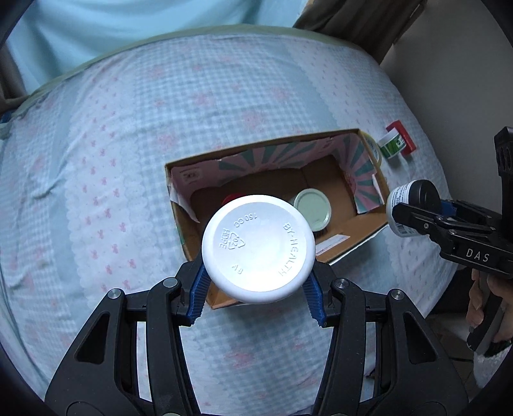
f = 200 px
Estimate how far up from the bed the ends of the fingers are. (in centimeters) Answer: 17.7 cm.
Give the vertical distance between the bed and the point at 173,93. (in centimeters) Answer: 0.0 cm.
